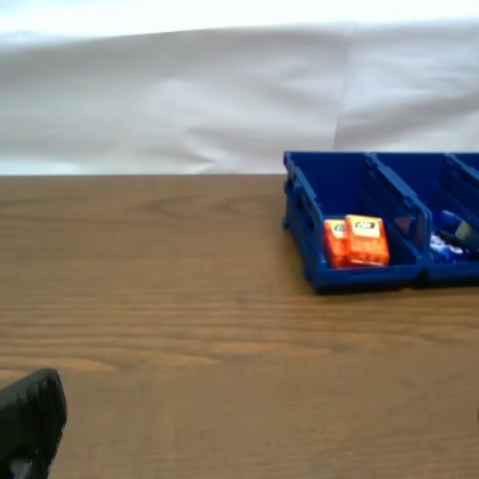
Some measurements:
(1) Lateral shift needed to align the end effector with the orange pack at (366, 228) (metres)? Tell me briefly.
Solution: Something like 0.08 meters to the right.
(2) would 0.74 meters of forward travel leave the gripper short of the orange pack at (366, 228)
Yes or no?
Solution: no
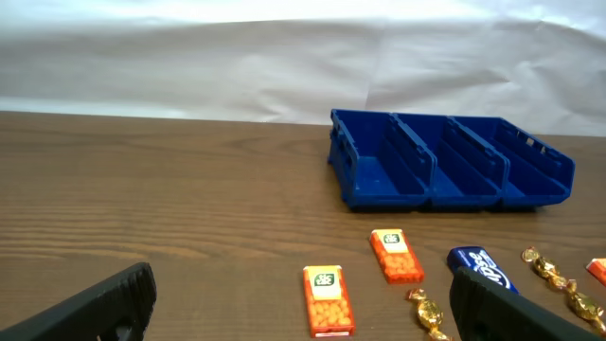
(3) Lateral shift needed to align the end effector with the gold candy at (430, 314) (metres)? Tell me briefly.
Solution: Something like 0.11 meters to the right.
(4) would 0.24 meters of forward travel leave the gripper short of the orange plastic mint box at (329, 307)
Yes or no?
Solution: no
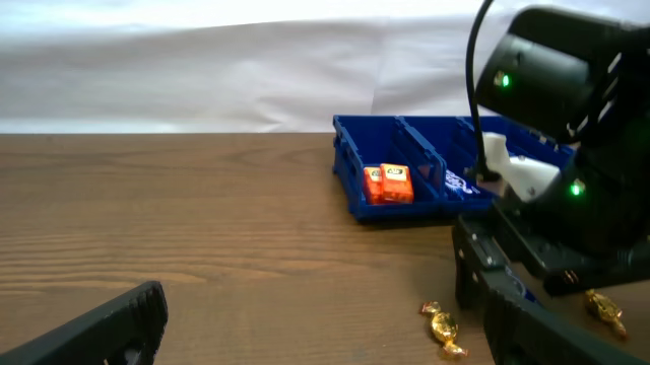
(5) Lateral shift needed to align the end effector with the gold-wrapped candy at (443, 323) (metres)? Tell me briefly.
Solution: Something like 0.10 meters to the right.
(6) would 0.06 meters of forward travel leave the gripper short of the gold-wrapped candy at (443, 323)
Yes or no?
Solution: yes
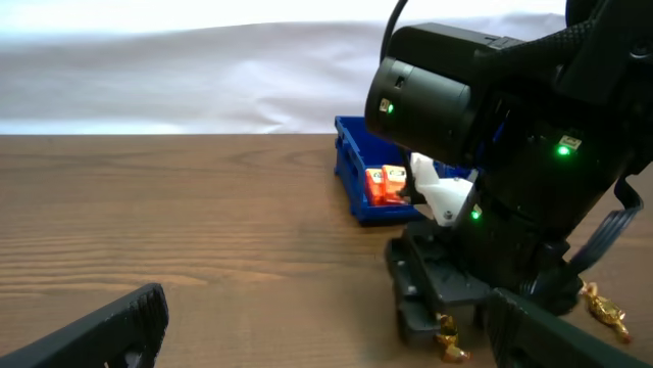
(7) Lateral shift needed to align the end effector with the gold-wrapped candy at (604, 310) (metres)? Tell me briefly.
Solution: Something like 0.25 meters to the right.
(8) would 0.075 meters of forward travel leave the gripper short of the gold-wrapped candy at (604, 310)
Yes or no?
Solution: yes
